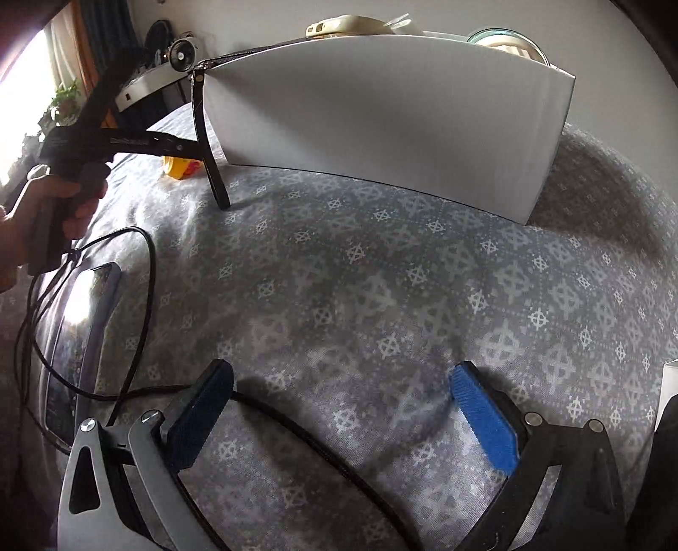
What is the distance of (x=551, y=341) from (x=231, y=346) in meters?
0.208

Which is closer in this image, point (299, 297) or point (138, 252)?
point (299, 297)

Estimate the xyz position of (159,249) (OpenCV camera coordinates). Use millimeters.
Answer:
(-180, -37, 216)

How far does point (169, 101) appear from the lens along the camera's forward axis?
1280 mm

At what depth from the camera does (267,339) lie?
158mm

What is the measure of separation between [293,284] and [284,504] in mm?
141

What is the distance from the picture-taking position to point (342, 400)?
0.437ft

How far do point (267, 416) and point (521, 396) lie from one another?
144 mm

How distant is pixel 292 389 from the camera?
139 mm

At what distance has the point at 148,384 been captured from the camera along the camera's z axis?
143 mm

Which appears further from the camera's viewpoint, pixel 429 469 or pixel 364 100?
pixel 364 100

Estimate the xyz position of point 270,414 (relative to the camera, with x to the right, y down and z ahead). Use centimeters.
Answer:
(-3.9, 7.2, 13.1)

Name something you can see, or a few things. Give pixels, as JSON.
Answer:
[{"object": "fan", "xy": [180, 53]}, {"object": "box", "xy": [382, 119]}, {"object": "black cable", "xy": [149, 300]}, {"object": "duck", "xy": [180, 168]}]

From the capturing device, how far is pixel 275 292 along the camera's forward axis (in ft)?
0.581

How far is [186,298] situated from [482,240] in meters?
0.238

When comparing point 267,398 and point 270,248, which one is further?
point 270,248

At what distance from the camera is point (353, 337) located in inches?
6.08

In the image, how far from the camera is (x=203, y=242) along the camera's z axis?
0.213 metres
